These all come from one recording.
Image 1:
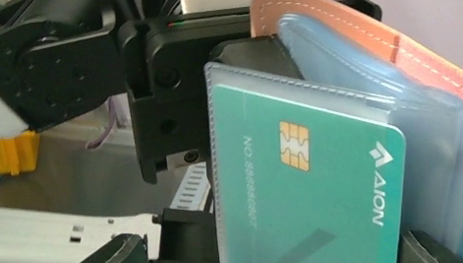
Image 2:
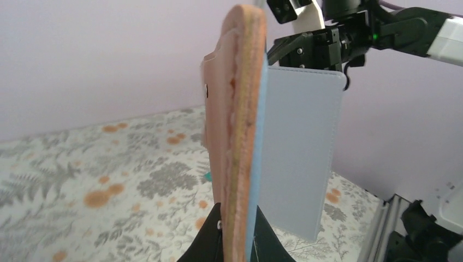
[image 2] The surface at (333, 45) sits 0.295 m from the camera.
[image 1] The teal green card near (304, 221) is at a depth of 0.098 m.
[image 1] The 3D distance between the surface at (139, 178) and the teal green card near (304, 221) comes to 0.562 m.
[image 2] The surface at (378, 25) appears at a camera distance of 0.332 m.
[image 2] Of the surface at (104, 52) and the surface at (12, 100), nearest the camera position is the surface at (12, 100).
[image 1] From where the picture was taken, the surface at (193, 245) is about 0.364 m away.
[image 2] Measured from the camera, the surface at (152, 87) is 0.756 m away.
